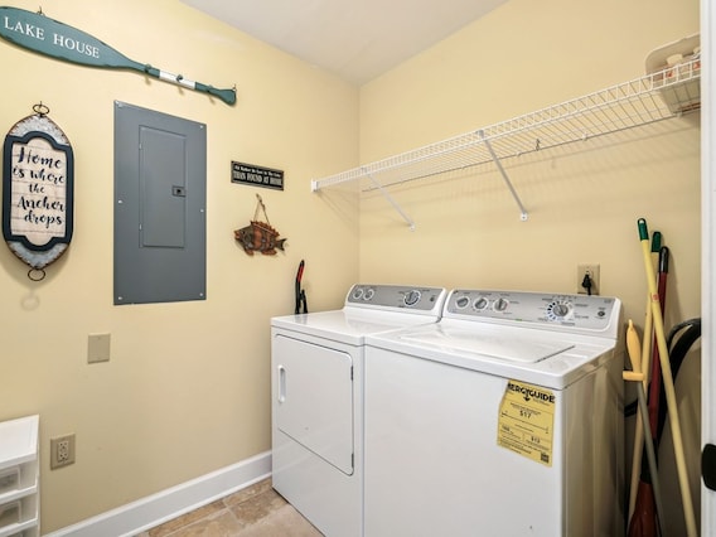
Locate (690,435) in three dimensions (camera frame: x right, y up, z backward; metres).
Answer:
(1.19, -0.60, -1.32)

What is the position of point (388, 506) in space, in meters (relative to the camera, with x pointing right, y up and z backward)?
(0.11, -0.89, -1.31)

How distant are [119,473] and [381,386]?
1286 mm

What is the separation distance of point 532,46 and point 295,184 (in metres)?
1.43

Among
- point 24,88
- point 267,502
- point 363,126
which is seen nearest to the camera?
point 24,88

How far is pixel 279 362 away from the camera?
1845 mm

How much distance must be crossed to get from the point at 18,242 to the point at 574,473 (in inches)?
79.6

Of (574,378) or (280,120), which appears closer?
(574,378)

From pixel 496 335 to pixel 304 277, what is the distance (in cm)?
123

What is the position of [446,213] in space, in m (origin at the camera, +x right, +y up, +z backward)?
(0.52, 0.32, -2.07)

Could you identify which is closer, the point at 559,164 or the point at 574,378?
the point at 574,378

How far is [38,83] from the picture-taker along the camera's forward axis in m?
1.33

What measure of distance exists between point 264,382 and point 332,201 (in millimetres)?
1263

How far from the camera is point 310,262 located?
90.0 inches

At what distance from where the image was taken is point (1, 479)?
109 cm

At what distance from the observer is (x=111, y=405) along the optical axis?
151 cm

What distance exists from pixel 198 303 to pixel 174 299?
0.12 metres

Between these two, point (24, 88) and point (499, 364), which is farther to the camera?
point (24, 88)

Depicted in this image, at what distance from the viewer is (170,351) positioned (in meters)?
1.69

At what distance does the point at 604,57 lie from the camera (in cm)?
151

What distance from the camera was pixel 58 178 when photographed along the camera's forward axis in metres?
1.35

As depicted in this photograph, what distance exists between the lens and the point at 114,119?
1.51 m

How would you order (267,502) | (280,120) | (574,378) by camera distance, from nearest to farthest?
(574,378) → (267,502) → (280,120)
